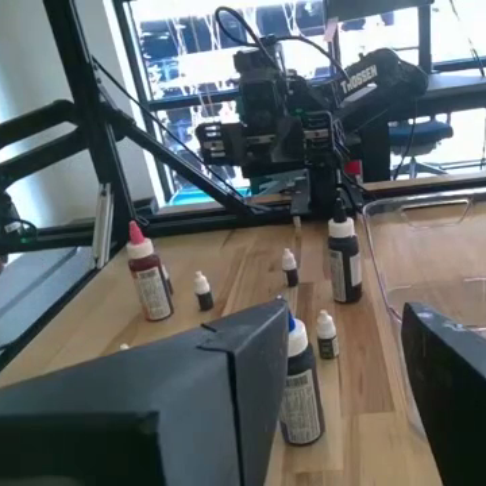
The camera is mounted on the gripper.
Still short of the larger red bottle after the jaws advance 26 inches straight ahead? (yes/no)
no
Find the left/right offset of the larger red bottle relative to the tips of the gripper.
left by 7.6 inches
